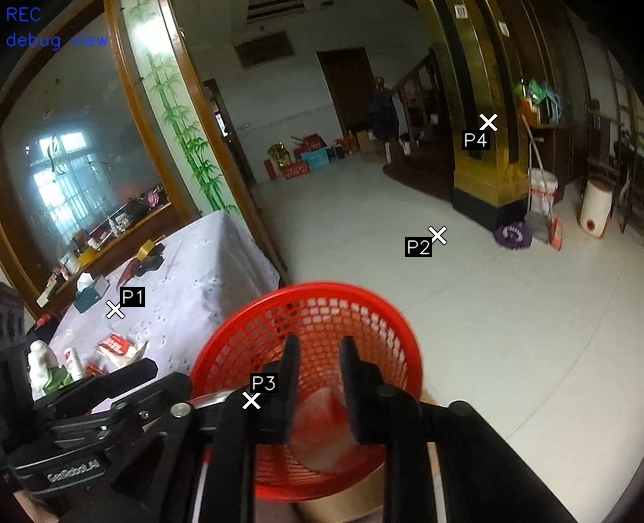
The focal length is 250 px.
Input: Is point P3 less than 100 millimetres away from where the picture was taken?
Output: yes
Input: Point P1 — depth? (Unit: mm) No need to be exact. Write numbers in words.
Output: four hundred seventy-two millimetres
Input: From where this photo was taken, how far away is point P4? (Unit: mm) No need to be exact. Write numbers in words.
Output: one thousand six millimetres
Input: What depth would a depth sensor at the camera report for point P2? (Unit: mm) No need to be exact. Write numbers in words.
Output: one thousand five hundred eighty-seven millimetres
